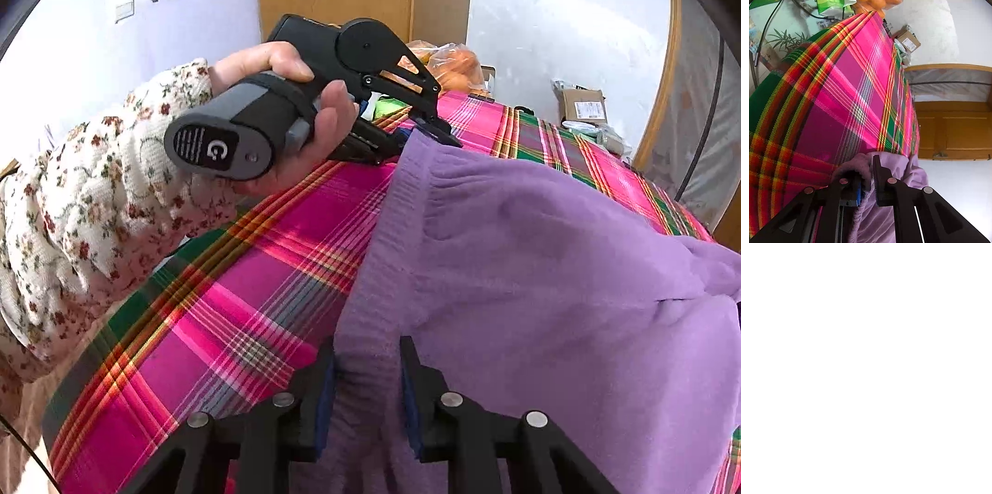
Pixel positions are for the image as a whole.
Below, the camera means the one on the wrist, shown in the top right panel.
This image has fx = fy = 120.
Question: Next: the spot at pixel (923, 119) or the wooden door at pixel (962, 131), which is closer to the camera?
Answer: wooden door at pixel (962, 131)

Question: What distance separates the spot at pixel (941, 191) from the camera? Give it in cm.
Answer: 107.9

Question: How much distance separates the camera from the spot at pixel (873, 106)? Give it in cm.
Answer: 16.0

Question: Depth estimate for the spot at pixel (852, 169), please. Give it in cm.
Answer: 9.1

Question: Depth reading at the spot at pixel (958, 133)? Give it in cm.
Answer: 122.3

